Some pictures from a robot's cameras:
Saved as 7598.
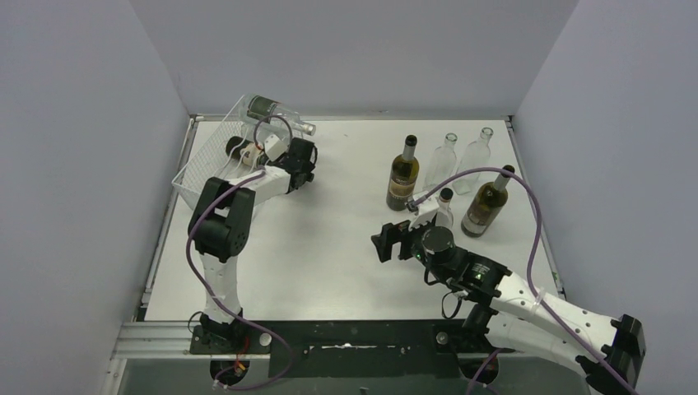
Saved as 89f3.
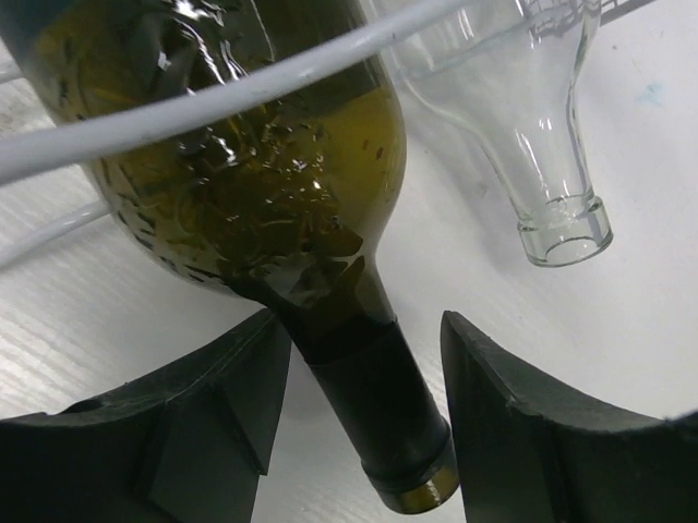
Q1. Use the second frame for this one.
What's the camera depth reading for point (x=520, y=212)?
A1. 167 millimetres.

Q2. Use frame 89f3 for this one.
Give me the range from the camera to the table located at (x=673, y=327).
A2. 236 millimetres.

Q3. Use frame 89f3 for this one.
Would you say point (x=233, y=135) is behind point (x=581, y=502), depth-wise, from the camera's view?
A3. Yes.

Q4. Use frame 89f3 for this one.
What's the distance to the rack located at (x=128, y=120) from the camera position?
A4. 86 millimetres.

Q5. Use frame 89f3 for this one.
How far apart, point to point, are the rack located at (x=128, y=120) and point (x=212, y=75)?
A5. 17 millimetres.

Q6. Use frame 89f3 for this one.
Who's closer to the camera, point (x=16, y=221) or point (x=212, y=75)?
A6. Point (x=212, y=75).

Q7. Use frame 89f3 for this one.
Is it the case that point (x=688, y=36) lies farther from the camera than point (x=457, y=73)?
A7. Yes.

